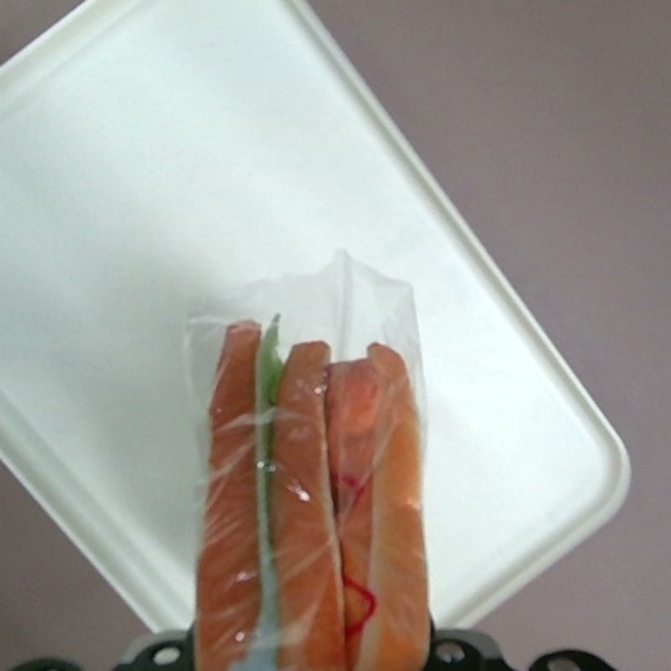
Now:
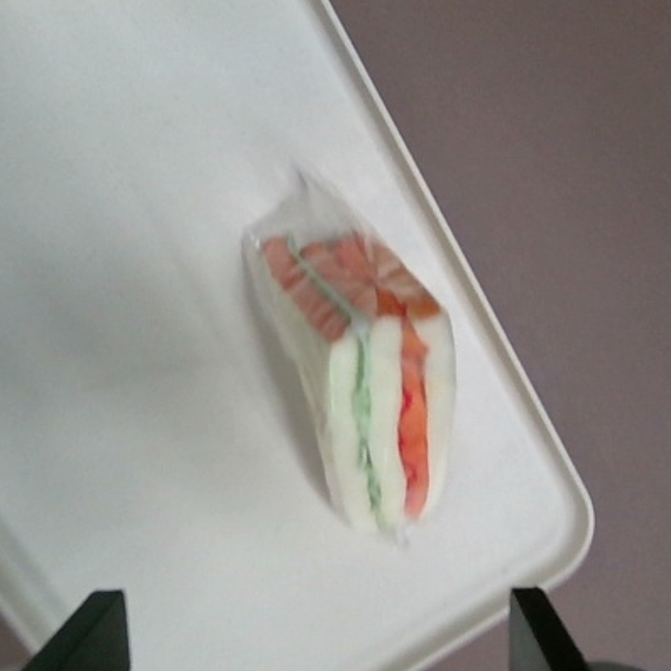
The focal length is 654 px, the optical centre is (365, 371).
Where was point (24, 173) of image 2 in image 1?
[92, 218]
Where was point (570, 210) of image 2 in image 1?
[567, 180]
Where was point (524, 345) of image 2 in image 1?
[542, 308]
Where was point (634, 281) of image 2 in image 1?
[637, 236]
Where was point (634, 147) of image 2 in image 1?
[619, 115]
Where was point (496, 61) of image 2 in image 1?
[480, 59]
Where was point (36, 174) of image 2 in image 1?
[102, 218]
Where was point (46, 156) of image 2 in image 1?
[108, 201]
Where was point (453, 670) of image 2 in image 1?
[516, 610]
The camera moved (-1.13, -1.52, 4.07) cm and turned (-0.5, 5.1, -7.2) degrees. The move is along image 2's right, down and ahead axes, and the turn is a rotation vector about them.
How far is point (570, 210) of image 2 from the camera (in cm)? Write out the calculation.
Same point in image 1: (567, 180)
Lens distortion: small
With the camera's turn undone = (567, 180) rotated by (0.5, -5.1, 7.2) degrees = (527, 201)
Parallax in x = 527 - 570 = -43 px
Pixels from centre = 527 - 365 = 162 px
Depth = (focal length * move right - pixels from centre * move ahead) / parallax = (654 * (-1.13) - 162 * 4.07) / (-43) = (-739.02 - 659.34) / (-43) = -1398.36 / (-43) = 32.5 cm
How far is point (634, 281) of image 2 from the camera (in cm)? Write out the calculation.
Same point in image 1: (637, 236)
Lens distortion: small
With the camera's turn undone = (637, 236) rotated by (0.5, -5.1, 7.2) degrees = (586, 265)
Parallax in x = 586 - 634 = -48 px
Pixels from centre = 586 - 365 = 221 px
Depth = (focal length * move right - pixels from centre * move ahead) / parallax = (654 * (-1.13) - 221 * 4.07) / (-48) = (-739.02 - 899.47) / (-48) = -1638.49 / (-48) = 34.1 cm
